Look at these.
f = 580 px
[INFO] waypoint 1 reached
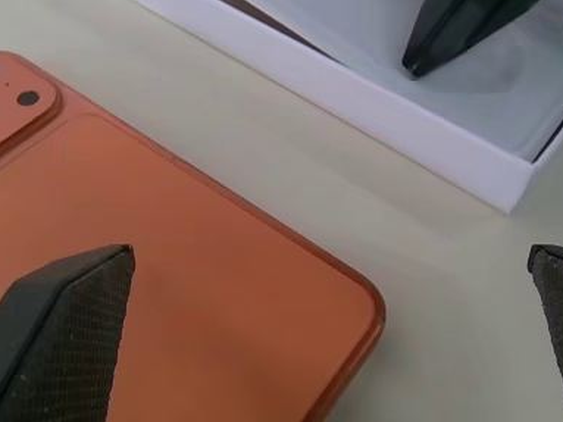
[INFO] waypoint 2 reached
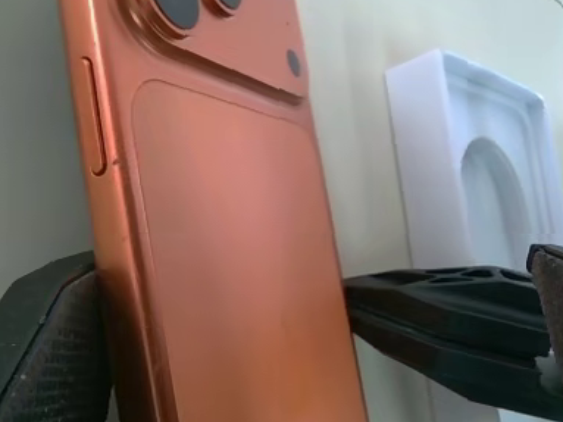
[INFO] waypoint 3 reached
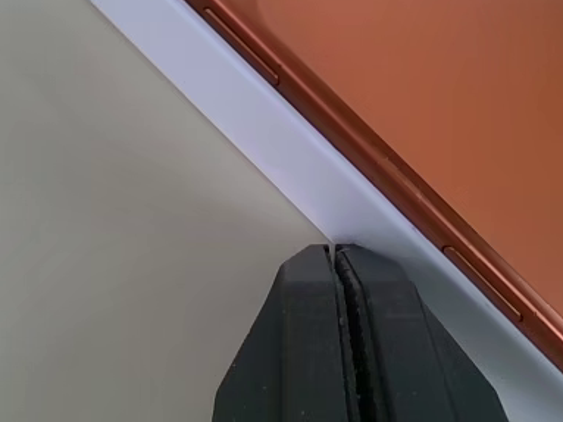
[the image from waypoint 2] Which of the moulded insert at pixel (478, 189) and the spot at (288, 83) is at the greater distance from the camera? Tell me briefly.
The moulded insert at pixel (478, 189) is farther.
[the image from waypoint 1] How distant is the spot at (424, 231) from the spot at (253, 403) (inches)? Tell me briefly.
Just about 3.2 in.
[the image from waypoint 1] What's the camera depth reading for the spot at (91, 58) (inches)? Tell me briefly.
That's 8.9 in.
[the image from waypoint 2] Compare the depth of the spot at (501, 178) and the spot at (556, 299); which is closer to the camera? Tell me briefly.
Should be the spot at (556, 299).
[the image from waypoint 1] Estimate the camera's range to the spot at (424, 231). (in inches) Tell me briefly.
That's 7.2 in.
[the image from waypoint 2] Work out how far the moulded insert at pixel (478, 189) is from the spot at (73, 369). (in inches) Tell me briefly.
It comes to 7.6 in.
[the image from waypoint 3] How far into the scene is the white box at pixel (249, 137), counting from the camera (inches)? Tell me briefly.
Roughly 4.0 in from the viewpoint.
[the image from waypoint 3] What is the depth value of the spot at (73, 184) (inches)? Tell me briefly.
About 3.8 in from the camera.
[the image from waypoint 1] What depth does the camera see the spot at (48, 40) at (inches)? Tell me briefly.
9.1 in or so.
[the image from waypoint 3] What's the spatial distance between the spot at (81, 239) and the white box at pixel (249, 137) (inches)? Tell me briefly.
Estimated: 1.3 in.
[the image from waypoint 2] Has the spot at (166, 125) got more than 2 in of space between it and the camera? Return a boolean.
true
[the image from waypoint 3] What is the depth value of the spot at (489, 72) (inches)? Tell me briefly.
Roughly 4.1 in.
